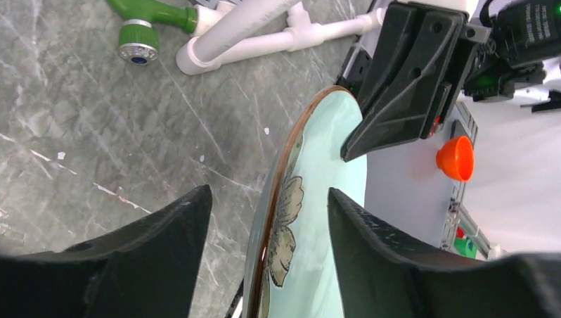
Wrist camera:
How far does the point at [499, 143] lie from the point of view of this shot? 1235 millimetres
How far back from the lens is the point at [206, 98]? 379 millimetres
How far does the point at [120, 85] lie from the point of view of this shot? 319 millimetres
I need to know: is the point at [538, 240] nearer the camera than the point at [16, 214] is? no
In this photo, does the point at [452, 146] lie less than 1000 millimetres from the point the shot was taken from? yes
Distance of the point at [450, 189] from camera < 2000 millimetres? yes
